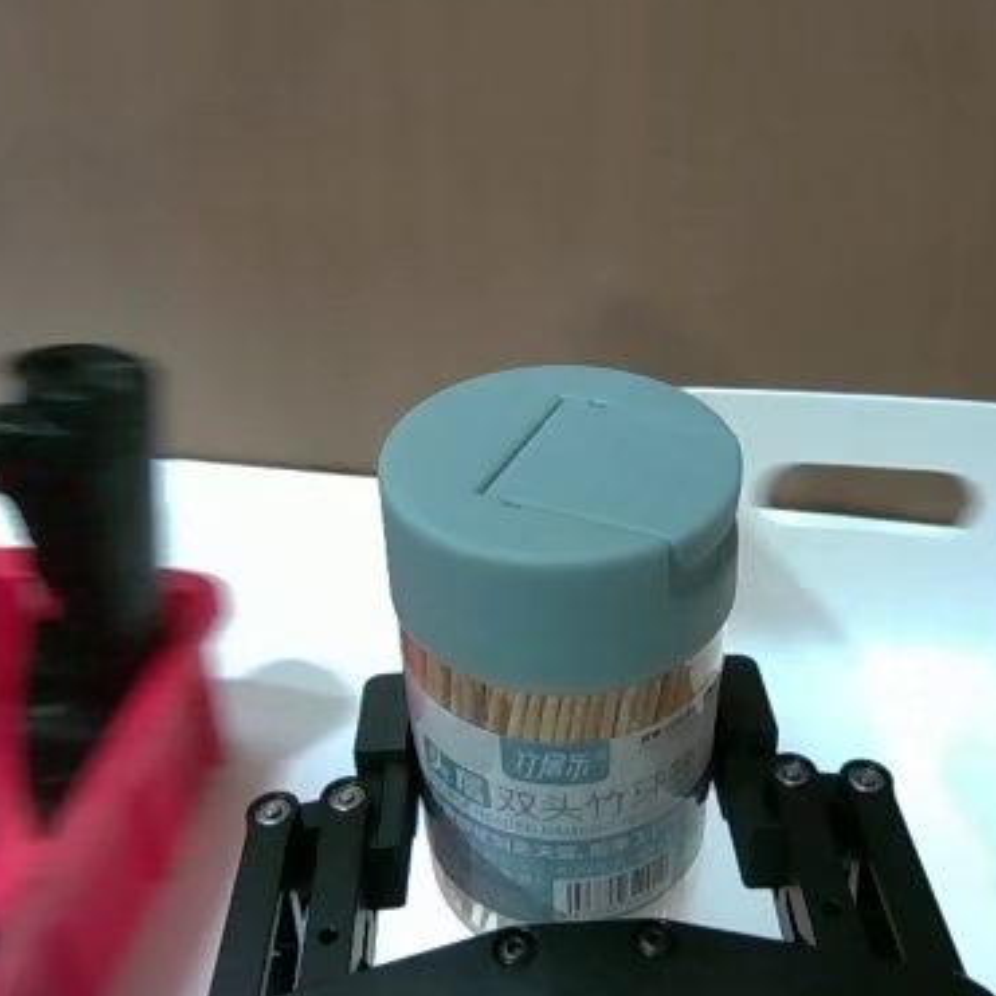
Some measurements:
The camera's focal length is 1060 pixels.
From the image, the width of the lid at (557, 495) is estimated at 4.0 centimetres.
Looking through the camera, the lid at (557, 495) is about 12.2 centimetres away.
